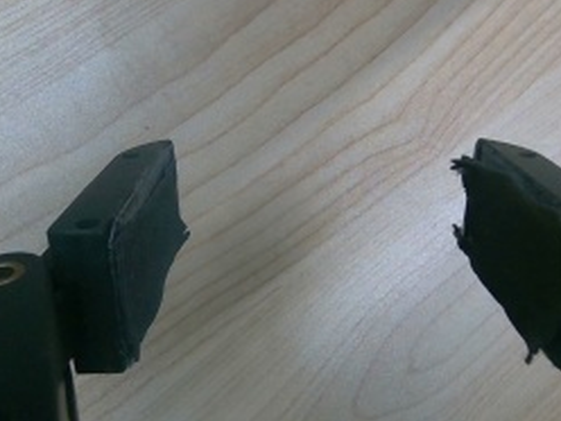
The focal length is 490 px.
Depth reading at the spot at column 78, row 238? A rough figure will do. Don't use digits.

Seven centimetres.

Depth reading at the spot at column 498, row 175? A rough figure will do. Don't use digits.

Nine centimetres.

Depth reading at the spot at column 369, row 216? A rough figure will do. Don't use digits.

Fifteen centimetres.

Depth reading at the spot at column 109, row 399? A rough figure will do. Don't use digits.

Fourteen centimetres.

